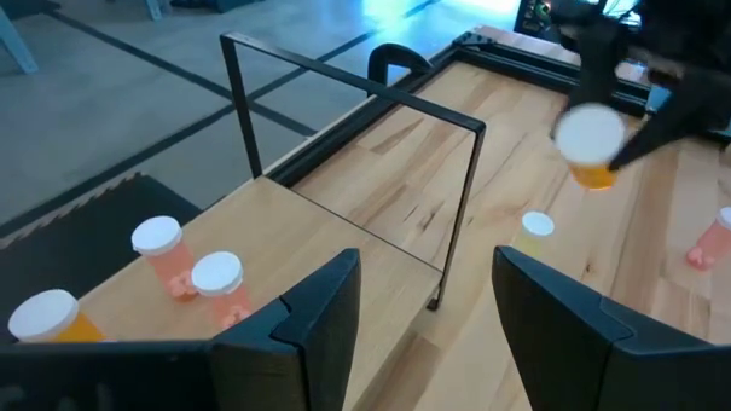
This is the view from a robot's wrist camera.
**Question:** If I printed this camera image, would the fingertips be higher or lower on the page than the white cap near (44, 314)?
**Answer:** higher

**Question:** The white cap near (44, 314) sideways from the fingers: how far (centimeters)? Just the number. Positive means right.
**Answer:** -18.6

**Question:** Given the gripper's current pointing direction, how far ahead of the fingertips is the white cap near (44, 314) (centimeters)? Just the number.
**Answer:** 6.7

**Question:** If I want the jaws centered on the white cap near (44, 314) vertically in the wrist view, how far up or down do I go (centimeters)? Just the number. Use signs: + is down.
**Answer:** 6.8

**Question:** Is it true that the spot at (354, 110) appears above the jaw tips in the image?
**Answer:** yes

